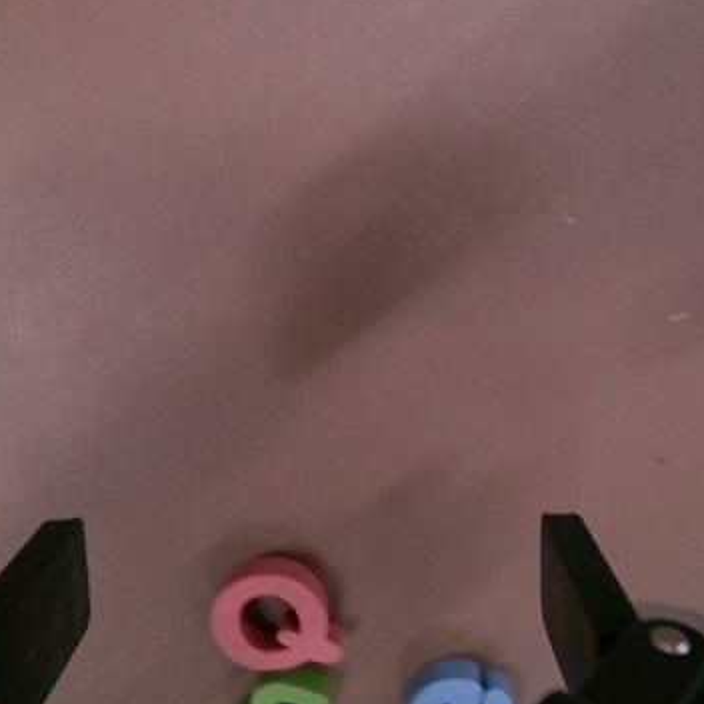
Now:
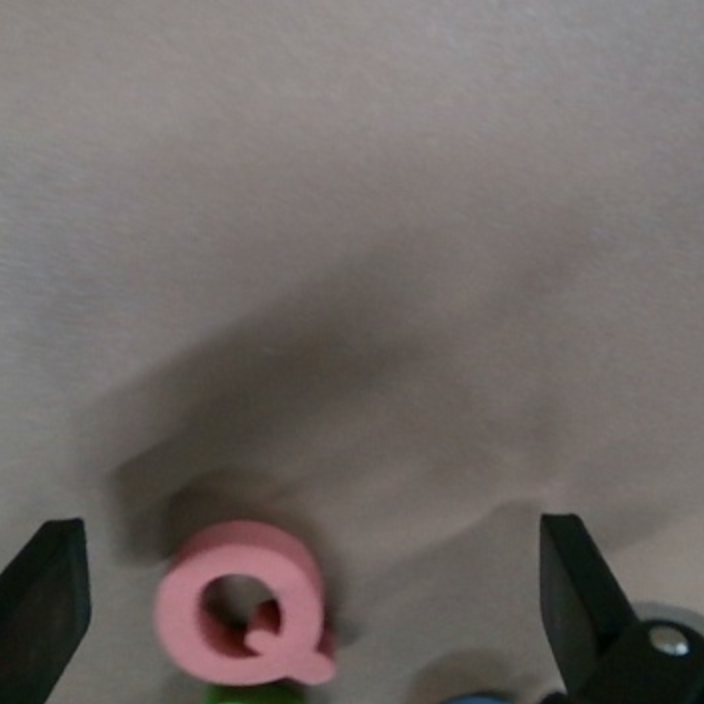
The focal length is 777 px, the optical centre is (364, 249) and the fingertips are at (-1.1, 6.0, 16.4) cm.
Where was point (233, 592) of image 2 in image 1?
[265, 607]
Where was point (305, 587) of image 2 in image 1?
[313, 599]
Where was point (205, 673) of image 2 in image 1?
[251, 664]
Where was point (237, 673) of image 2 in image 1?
[274, 661]
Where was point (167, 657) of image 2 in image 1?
[224, 655]
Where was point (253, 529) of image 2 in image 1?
[272, 561]
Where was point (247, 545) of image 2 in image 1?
[271, 574]
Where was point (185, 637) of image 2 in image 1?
[234, 640]
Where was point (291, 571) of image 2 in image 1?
[302, 589]
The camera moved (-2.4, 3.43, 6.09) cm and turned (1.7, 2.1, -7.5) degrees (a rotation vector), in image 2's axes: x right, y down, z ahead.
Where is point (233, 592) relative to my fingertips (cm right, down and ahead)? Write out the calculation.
In image 1: (265, 607)
Lens distortion: small
Corrected for the turn = (265, 607) rotated by (-1.7, -2.1, 7.5) degrees = (186, 619)
Shift in x = 186 - 233 = -47 px
Pixels from centre = 186 - 364 = -178 px
Depth = (focal length × move right - pixels from centre × move ahead) / shift = (777 × (-2.4) - (-178) × 6.09) / (-47) = (-1864.8 - (-1084.02)) / (-47) = -780.78 / (-47) = 16.6 cm
Right of the camera = (x - centre x) × depth / focal length = (233 - 364) × 16.6 / 777 = -2.8 cm
Down from the camera = (y - centre y) × depth / focal length = (592 - 249) × 16.6 / 777 = 7.3 cm
Offset = (right, down, depth) - fingertips = (-2.8, 7.3, 16.6) - (-1.1, 6.0, 16.4) = (-1.7, 1.3, 0.2) cm
Is that point where the fingertips would close? maybe
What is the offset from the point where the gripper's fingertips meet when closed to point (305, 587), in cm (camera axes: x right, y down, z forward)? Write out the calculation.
In image 1: (313, 599)
Lens distortion: small
Corrected for the turn = (313, 599) rotated by (-1.7, -2.1, 7.5) degrees = (236, 617)
Shift in x = 236 - 305 = -69 px
Pixels from centre = 236 - 364 = -128 px
Depth = (focal length × move right - pixels from centre × move ahead) / shift = (777 × (-2.4) - (-128) × 6.09) / (-69) = (-1864.8 - (-779.52)) / (-69) = -1085.28 / (-69) = 15.7 cm
Right of the camera = (x - centre x) × depth / focal length = (305 - 364) × 15.7 / 777 = -1.2 cm
Down from the camera = (y - centre y) × depth / focal length = (587 - 249) × 15.7 / 777 = 6.8 cm
Offset = (right, down, depth) - fingertips = (-1.2, 6.8, 15.7) - (-1.1, 6.0, 16.4) = (-0.1, 0.8, -0.7) cm
Is that point where the fingertips would close? yes
